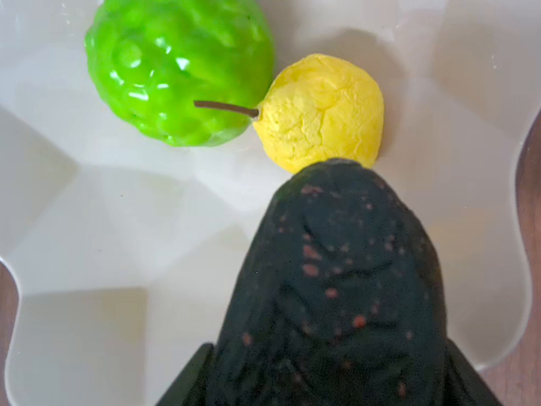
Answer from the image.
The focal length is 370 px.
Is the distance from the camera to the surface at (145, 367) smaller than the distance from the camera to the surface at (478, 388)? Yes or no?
no
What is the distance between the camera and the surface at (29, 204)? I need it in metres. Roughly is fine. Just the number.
0.19
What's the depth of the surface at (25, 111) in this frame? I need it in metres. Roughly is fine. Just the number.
0.19
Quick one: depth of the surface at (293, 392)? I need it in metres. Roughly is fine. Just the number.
0.07
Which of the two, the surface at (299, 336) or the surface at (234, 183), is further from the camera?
surface at (234, 183)
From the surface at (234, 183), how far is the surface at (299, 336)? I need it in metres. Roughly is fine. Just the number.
0.14
